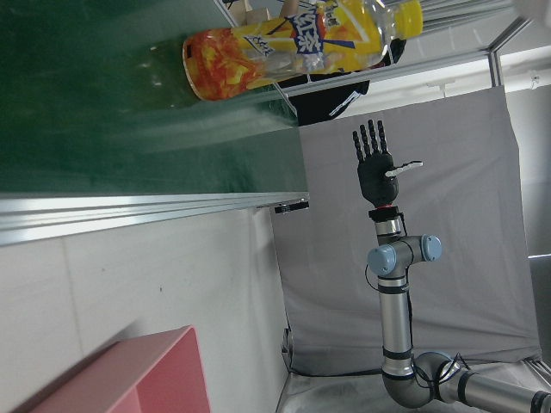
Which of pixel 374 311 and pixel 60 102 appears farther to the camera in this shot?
pixel 374 311

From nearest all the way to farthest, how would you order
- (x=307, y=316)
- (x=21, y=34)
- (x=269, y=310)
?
(x=21, y=34), (x=269, y=310), (x=307, y=316)

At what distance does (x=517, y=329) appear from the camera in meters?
1.461

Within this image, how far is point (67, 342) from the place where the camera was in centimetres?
44.4

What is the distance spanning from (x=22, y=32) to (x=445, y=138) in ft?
4.950

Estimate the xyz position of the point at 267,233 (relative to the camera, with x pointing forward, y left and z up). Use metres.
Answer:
(1.499, 0.034, -0.104)

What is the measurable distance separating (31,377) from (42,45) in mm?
346

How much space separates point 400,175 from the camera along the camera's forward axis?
59.73 inches

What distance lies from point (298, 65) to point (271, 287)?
3.769 ft

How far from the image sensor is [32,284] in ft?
1.345

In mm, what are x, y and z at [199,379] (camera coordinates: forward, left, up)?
(536, 104, -235)

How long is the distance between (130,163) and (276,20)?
0.209 metres

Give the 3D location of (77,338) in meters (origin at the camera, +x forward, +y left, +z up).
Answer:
(0.460, 0.231, -0.154)

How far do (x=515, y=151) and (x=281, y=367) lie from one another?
1.140m

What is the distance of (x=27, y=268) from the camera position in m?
0.407

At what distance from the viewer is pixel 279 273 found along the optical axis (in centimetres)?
161.6

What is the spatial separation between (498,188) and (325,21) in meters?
1.345

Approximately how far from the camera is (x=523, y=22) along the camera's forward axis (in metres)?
1.224

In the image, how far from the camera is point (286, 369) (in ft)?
4.777

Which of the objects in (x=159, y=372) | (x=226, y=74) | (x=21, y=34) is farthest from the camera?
(x=159, y=372)

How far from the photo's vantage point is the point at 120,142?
0.797 ft
